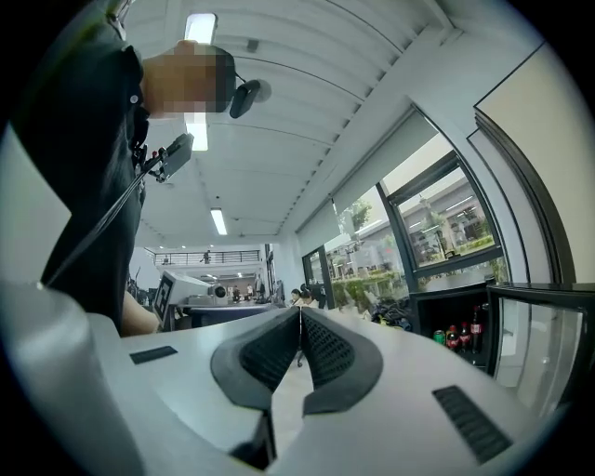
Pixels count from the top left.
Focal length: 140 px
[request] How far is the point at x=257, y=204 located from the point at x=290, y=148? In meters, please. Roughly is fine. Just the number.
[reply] 1.6
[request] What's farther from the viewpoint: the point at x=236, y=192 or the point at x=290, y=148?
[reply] point at x=236, y=192
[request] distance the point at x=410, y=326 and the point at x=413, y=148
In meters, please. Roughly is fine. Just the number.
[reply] 1.8
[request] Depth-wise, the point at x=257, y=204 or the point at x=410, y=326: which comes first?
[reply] point at x=410, y=326
